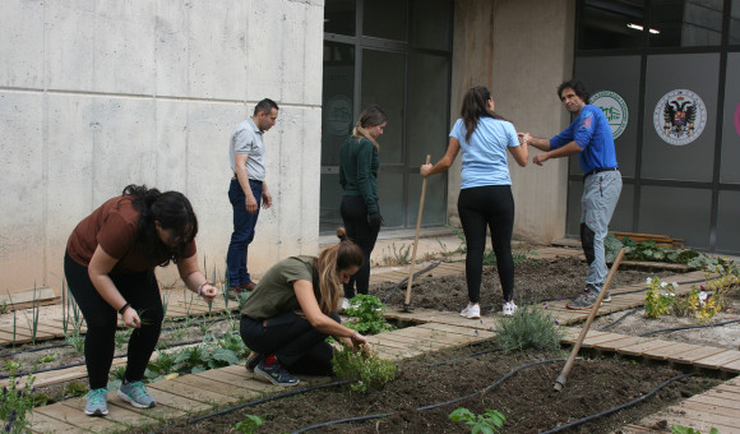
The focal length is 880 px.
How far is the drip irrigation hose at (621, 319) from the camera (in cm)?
672.1
